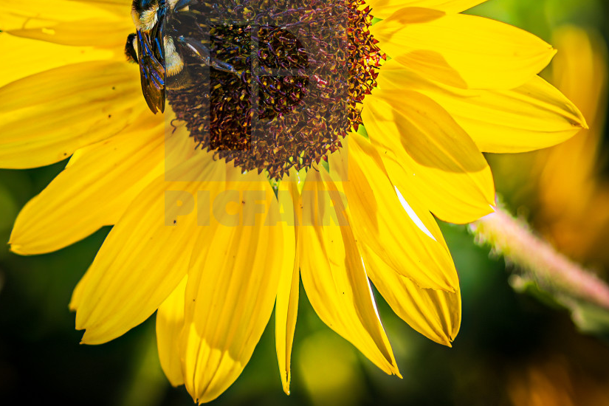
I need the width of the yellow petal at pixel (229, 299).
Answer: About 0.011 m.
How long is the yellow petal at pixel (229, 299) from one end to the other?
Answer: About 0.029 m.
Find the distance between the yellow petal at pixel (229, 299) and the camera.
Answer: About 0.120 m.
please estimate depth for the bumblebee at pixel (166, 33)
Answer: About 0.116 m.
